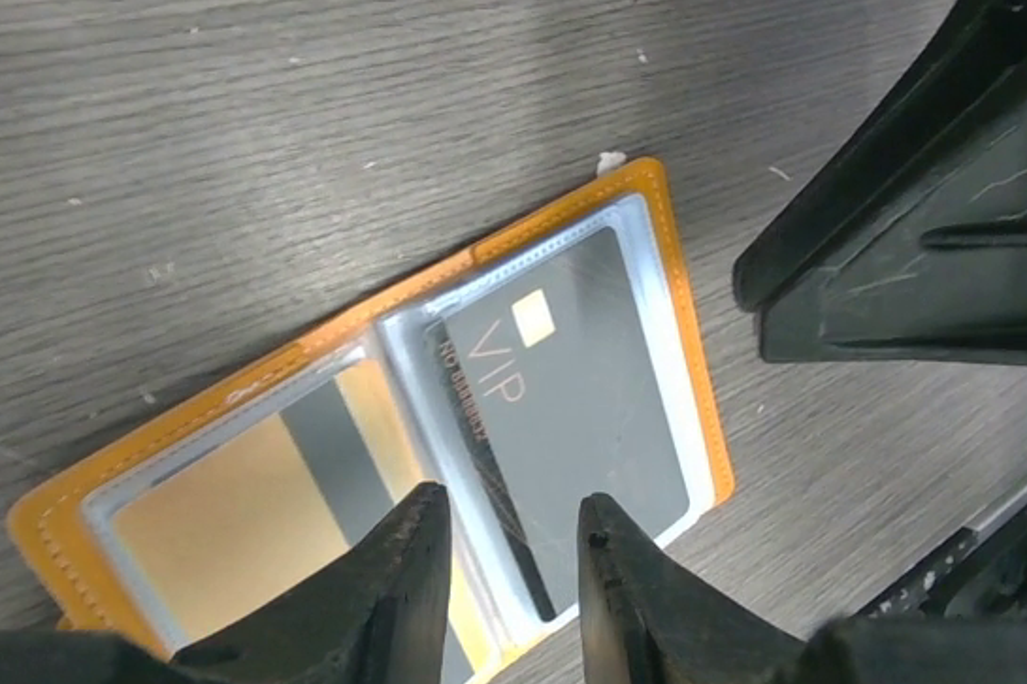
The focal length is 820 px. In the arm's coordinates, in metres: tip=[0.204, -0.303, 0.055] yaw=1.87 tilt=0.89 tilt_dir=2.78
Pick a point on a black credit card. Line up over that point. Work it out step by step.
Black credit card: at (543, 355)
Spot straight below the gripper: (427, 468)
Error right in the picture ≈ 0.030 m
Error up in the picture ≈ 0.022 m
Picture right, in the arm's axes = (cos(yaw), sin(yaw)) = (cos(1.87), sin(1.87)) = (-0.295, 0.956)
Picture up, in the arm's axes = (-sin(yaw), cos(yaw)) = (-0.956, -0.295)
Move = error right × picture right + error up × picture up = 0.030 × (-0.295, 0.956) + 0.022 × (-0.956, -0.295) = (-0.030, 0.022) m
Target = tip + move = (0.204, -0.303) + (-0.030, 0.022) = (0.174, -0.281) m
Distance to move = √((-0.030)² + 0.022²) = 0.037 m
Lined up before moving (within 0.02 m)? 0.037 ≥ 0.02, so no
